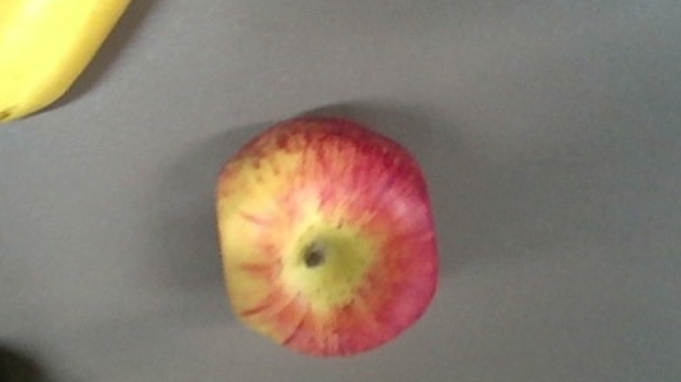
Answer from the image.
Q: what depth is the apple @ x=329, y=246 at
A: About 207 mm.
Q: Do you know how wide the apple @ x=329, y=246 is?
A: Probably around 60 mm.
